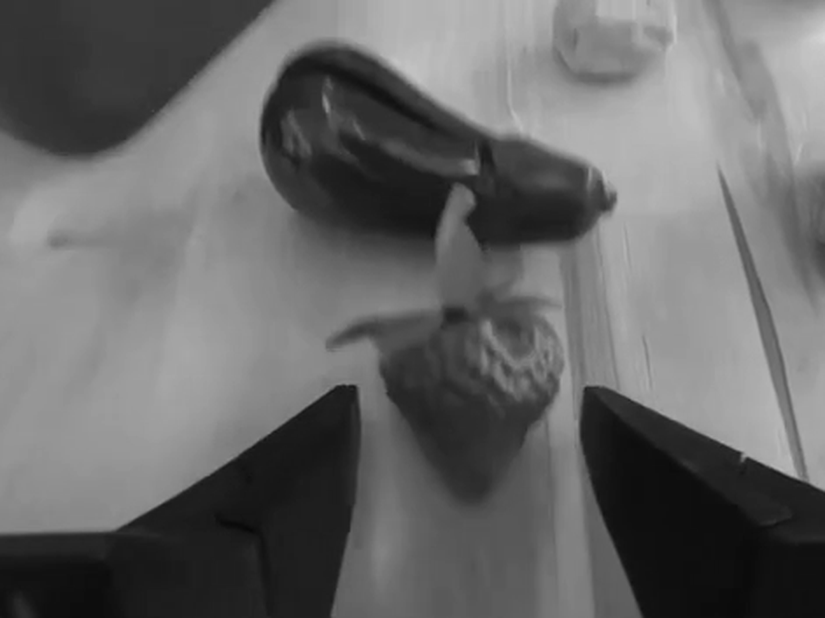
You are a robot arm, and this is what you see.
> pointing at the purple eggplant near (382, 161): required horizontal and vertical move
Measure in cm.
2.0 cm left and 4.4 cm up.
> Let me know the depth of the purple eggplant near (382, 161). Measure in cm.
About 11.2 cm.
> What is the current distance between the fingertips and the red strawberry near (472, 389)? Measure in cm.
About 1.4 cm.
